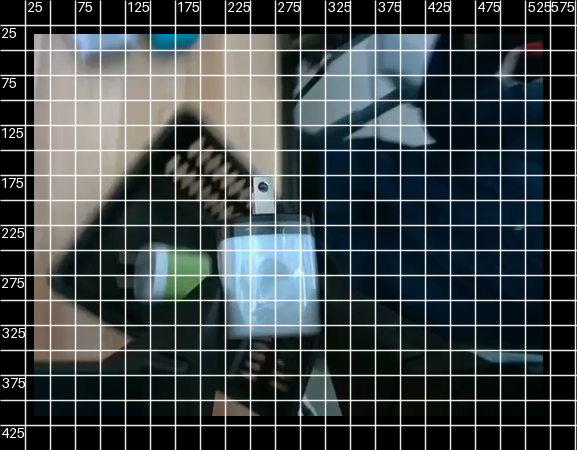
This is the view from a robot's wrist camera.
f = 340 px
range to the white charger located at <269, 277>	9.3 cm
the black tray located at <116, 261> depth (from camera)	19.5 cm
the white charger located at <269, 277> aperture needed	2.7 cm
